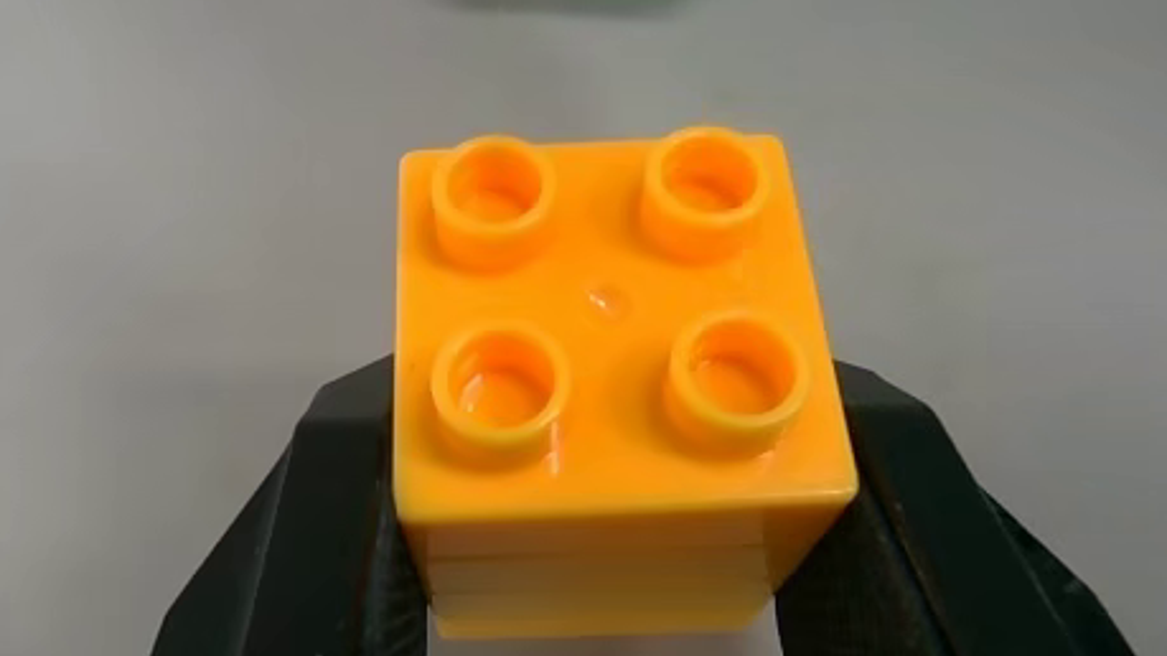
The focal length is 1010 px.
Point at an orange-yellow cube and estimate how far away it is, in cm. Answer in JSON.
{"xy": [614, 367], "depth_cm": 7.4}
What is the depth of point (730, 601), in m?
0.088
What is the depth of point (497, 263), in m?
0.078
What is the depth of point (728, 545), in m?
0.076
